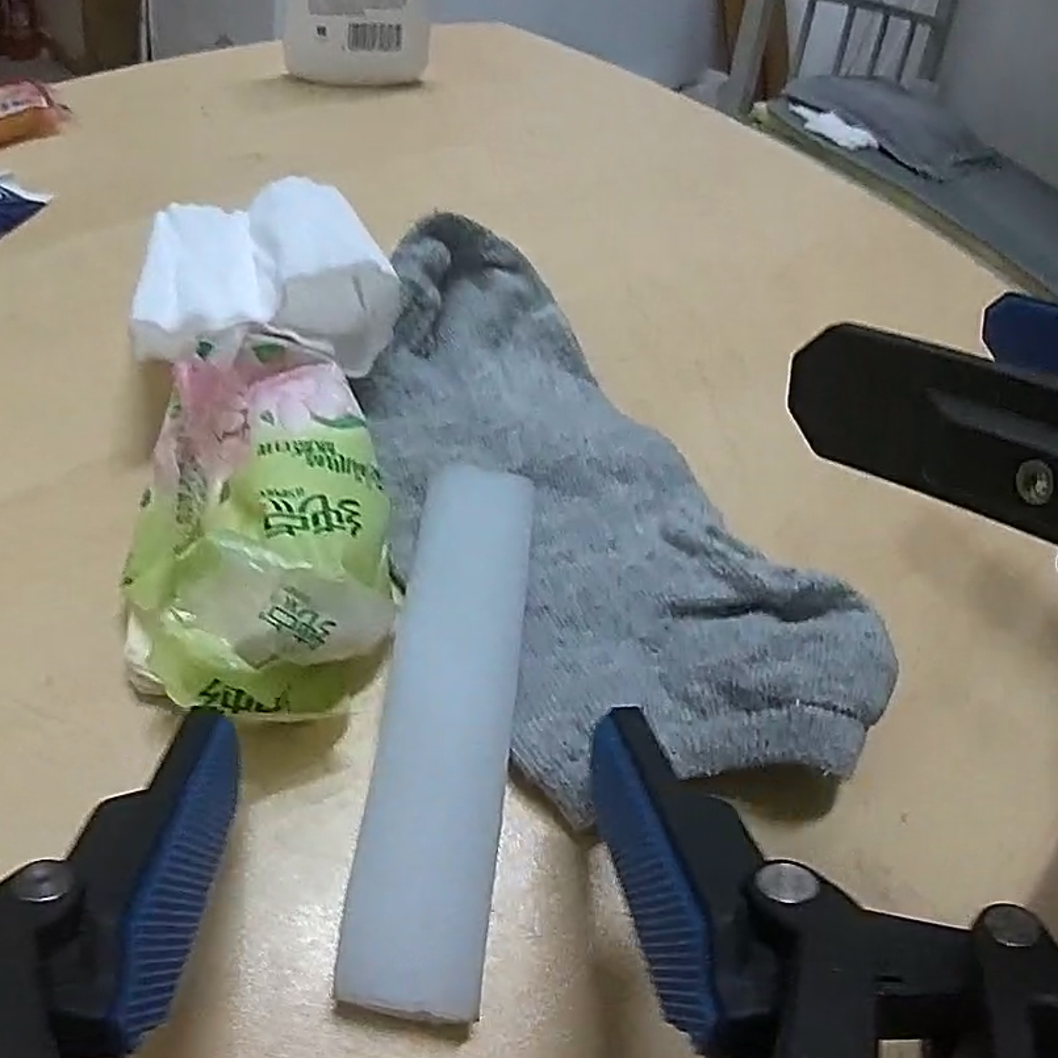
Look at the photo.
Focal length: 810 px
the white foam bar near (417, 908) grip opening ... 2.2 cm
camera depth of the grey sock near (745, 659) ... 14.0 cm
